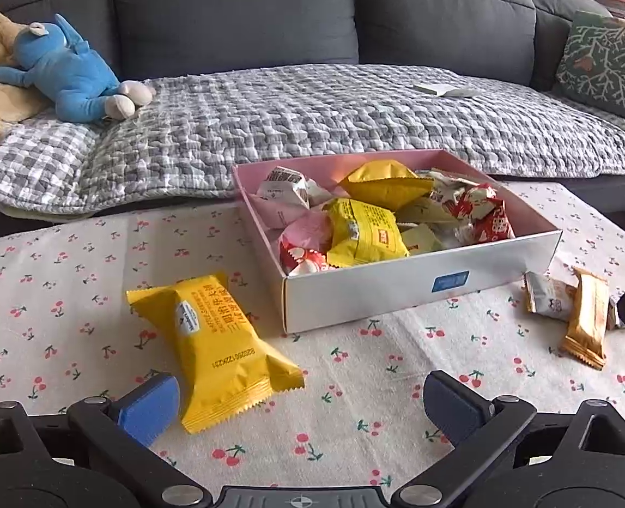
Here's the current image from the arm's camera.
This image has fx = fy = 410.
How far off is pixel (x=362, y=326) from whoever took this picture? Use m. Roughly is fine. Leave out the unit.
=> 0.28
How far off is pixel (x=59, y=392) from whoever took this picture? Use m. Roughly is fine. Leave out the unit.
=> 0.22
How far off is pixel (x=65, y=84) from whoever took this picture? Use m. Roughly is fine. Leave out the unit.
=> 0.57
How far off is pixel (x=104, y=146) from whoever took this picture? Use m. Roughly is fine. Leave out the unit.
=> 0.48
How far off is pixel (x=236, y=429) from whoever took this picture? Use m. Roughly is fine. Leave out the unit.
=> 0.21
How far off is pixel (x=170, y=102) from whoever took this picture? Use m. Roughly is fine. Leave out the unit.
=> 0.62
